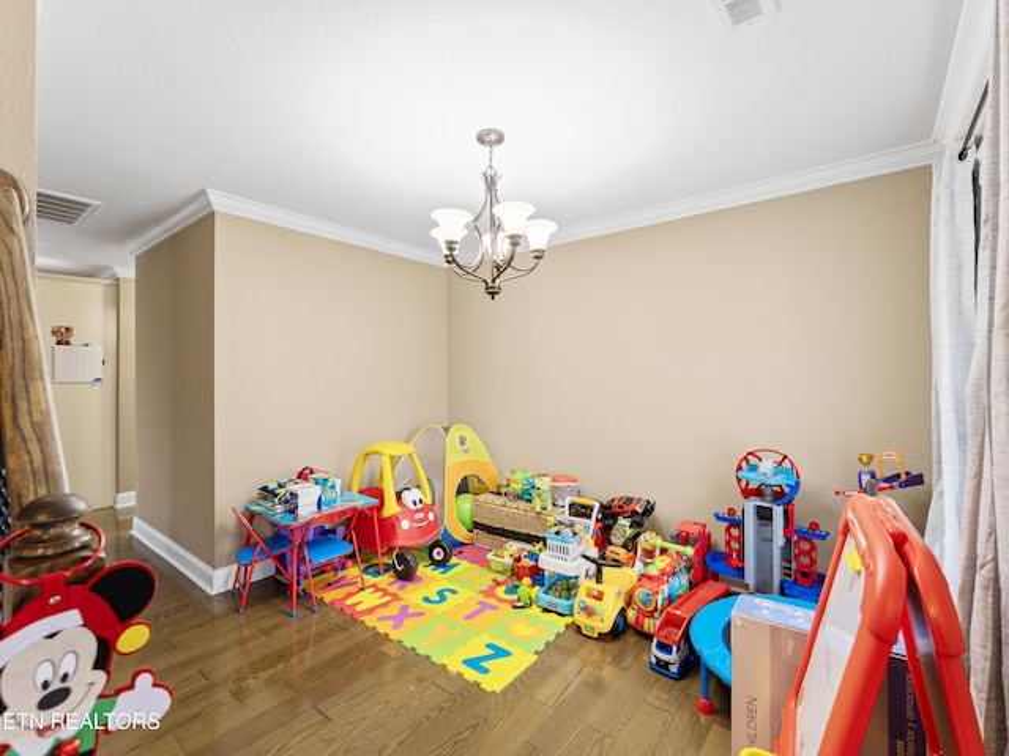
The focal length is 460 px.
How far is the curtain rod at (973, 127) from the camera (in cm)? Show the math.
Edges: (987, 81), (959, 160)
Real size ≈ 34.8 cm
Size in pixels = √((987 − 959)² + (160 − 81)²) = 84 px
Distance from the camera = focal length × real size ÷ size in pixels = 460 × 34.8 ÷ 84 = 190.6 cm
